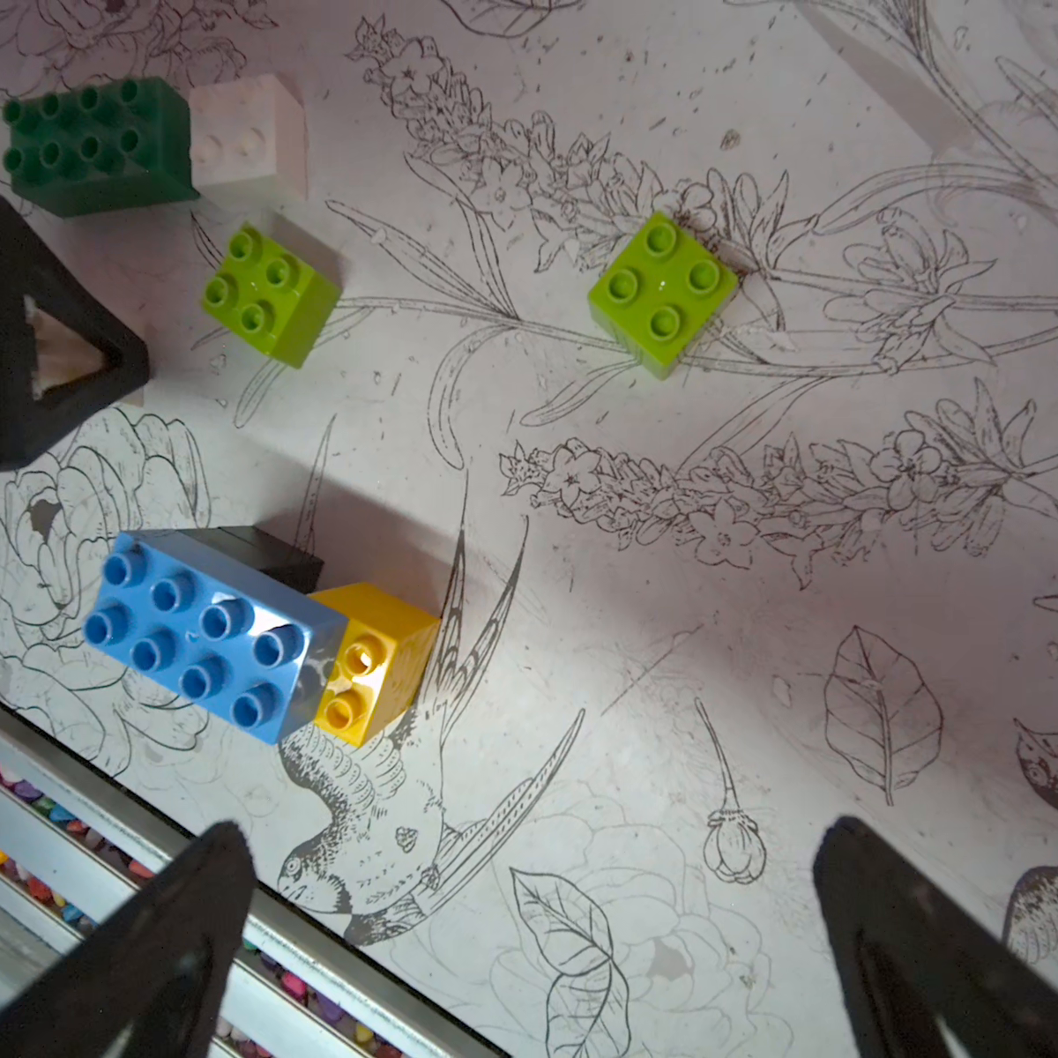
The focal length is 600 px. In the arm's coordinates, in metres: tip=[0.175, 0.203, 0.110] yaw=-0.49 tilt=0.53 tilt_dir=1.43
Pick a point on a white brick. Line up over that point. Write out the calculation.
White brick: at (243, 115)
Going straight down, the gripper lands at: (596, 694)
Error right in the picture ≈ -0.118 m
Error up in the picture ≈ 0.179 m
Picture right, in the arm's axes = (cos(yaw), sin(yaw)) = (cos(-0.49), sin(-0.49)) = (0.882, -0.471)
Picture up, in the arm's axes = (-sin(yaw), cos(yaw)) = (0.471, 0.882)
Move = error right * picture right + error up * picture up = -0.118 * (0.882, -0.471) + 0.179 * (0.471, 0.882) = (-0.020, 0.213) m
New position = tip + move = (0.175, 0.203) + (-0.020, 0.213) = (0.155, 0.416) m
Length of the move = sqrt((-0.020)^2 + 0.213^2) = 0.214 m
Lined up already (within 0.02 m)? 0.214 >= 0.02, so no
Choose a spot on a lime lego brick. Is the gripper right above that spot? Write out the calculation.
Lime lego brick: at (661, 292)
Going straight down, the gripper lands at: (596, 694)
Error right in the picture ≈ 0.020 m
Error up in the picture ≈ 0.116 m
Picture right, in the arm's axes = (cos(yaw), sin(yaw)) = (cos(-0.49), sin(-0.49)) = (0.882, -0.471)
Picture up, in the arm's axes = (-sin(yaw), cos(yaw)) = (0.471, 0.882)
Move = error right * picture right + error up * picture up = 0.020 * (0.882, -0.471) + 0.116 * (0.471, 0.882) = (0.072, 0.093) m
New position = tip + move = (0.175, 0.203) + (0.072, 0.093) = (0.247, 0.296) m
Length of the move = sqrt(0.072^2 + 0.093^2) = 0.118 m
Lined up (within 0.02 m)? 0.118 >= 0.02, so no
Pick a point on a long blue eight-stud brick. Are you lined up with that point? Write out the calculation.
Long blue eight-stud brick: at (220, 633)
Going straight down, the gripper lands at: (596, 694)
Error right in the picture ≈ -0.093 m
Error up in the picture ≈ 0.023 m
Picture right, in the arm's axes = (cos(yaw), sin(yaw)) = (cos(-0.49), sin(-0.49)) = (0.882, -0.471)
Picture up, in the arm's axes = (-sin(yaw), cos(yaw)) = (0.471, 0.882)
Move = error right * picture right + error up * picture up = -0.093 * (0.882, -0.471) + 0.023 * (0.471, 0.882) = (-0.071, 0.064) m
New position = tip + move = (0.175, 0.203) + (-0.071, 0.064) = (0.104, 0.267) m
Length of the move = sqrt((-0.071)^2 + 0.064^2) = 0.096 m
Lined up (within 0.02 m)? 0.096 >= 0.02, so no
